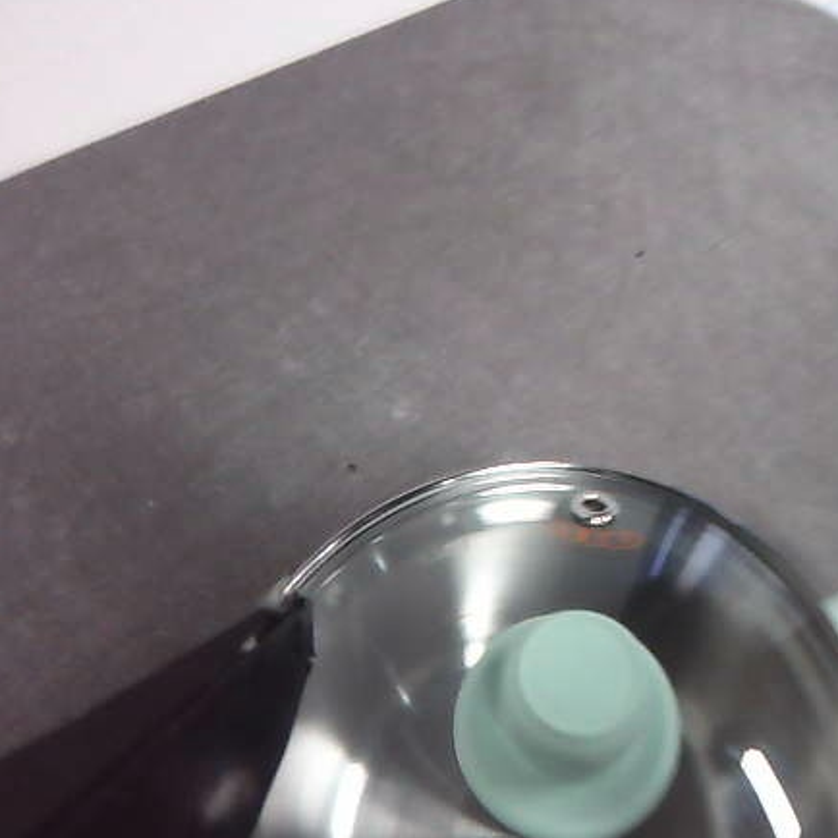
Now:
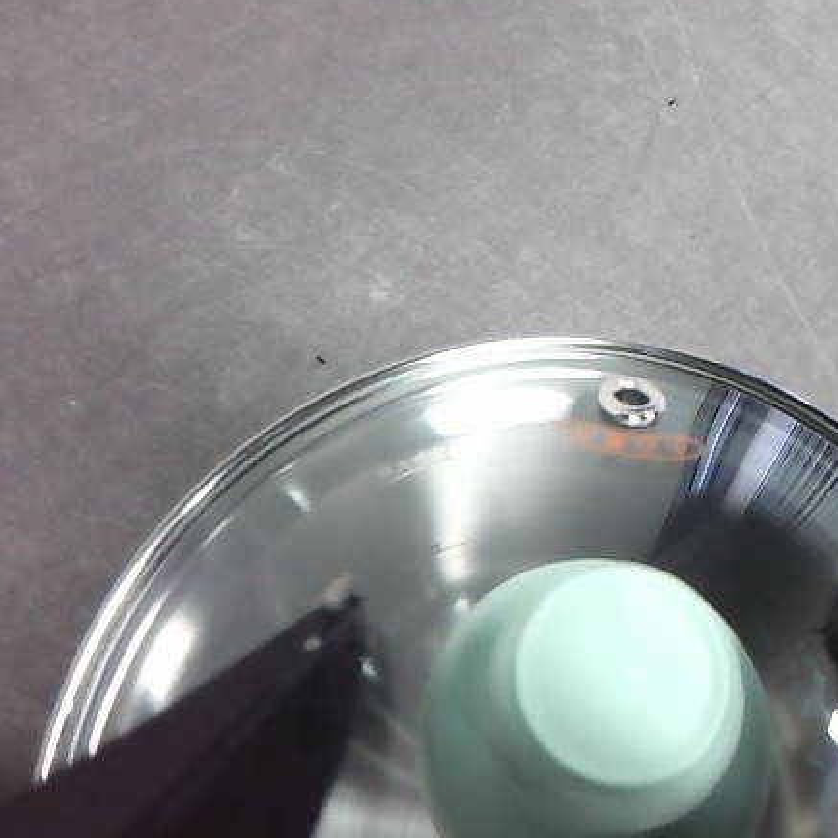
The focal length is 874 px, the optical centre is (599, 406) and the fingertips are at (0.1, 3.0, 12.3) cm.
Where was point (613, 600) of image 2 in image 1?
[576, 629]
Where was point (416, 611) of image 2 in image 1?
[446, 656]
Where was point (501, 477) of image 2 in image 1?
[503, 563]
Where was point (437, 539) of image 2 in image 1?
[459, 608]
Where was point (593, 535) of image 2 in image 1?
[566, 600]
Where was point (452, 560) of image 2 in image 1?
[471, 623]
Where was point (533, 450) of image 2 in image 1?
[526, 543]
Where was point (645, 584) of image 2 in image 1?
[595, 620]
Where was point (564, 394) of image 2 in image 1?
[548, 502]
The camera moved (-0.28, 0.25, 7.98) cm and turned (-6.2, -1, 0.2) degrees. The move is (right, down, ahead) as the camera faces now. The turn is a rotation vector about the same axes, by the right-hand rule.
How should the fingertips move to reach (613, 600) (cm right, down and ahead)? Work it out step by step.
In image 1: (576, 629)
Lens distortion: small
Corrected for the turn = (576, 629) rotated by (6.2, 1, -0.2) degrees = (592, 531)
Disparity in y = 531 − 600 = -69 px
Pixels from centre = 531 − 406 = 125 px
Depth = (focal length × move down − pixels from centre × move ahead) / disparity = (874 × 0.25 − 125 × 7.98) / (-69) = (218.5 − 997.5) / (-69) = -779 / (-69) = 11.3 cm
Right of the camera = (x − centre x) × depth / focal length = (613 − 599) × 11.3 / 874 = 0.2 cm
Down from the camera = (y − centre y) × depth / focal length = (600 − 406) × 11.3 / 874 = 2.5 cm
From the fingertips = (right, down, depth) − fingertips = (0.2, 2.5, 11.3) − (0.1, 3.0, 12.3) = (0.1, -0.5, -1.0) cm
Would closing now pinch that exact spot? yes
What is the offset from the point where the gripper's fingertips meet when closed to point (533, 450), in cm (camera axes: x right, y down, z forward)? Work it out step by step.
In image 1: (526, 543)
Lens distortion: small
Corrected for the turn = (526, 543) rotated by (6.2, 1, -0.2) degrees = (542, 447)
Disparity in x = 542 − 533 = 9 px, too small to triangulate
Depth by eye ≈ 16.4 cm
Right of the camera = (x − centre x) × depth / focal length = (533 − 599) × 16.4 / 874 = -1.2 cm
Down from the camera = (y − centre y) × depth / focal length = (450 − 406) × 16.4 / 874 = 0.8 cm
From the fingertips = (right, down, depth) − fingertips = (-1.2, 0.8, 16.4) − (0.1, 3.0, 12.3) = (-1.3, -2.2, 4.1) cm
Would closing now pinch that exact spot? no
